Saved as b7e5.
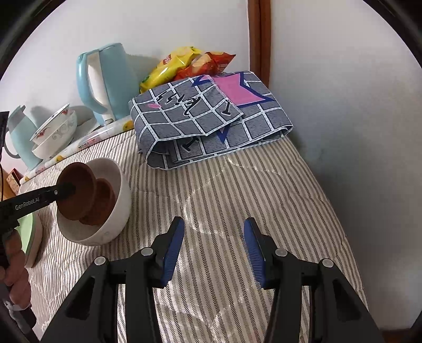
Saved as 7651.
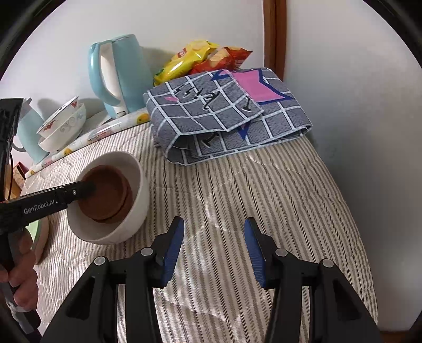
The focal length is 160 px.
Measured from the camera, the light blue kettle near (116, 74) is 241mm away.
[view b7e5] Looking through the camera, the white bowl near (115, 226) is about 151mm away.
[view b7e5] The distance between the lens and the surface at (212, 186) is 220mm.
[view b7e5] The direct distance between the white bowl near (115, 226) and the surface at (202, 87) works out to 265mm.
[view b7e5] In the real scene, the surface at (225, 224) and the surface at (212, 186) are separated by 57mm, point to point.
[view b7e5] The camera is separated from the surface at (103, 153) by 285mm.
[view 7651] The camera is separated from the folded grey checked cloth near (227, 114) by 249mm.
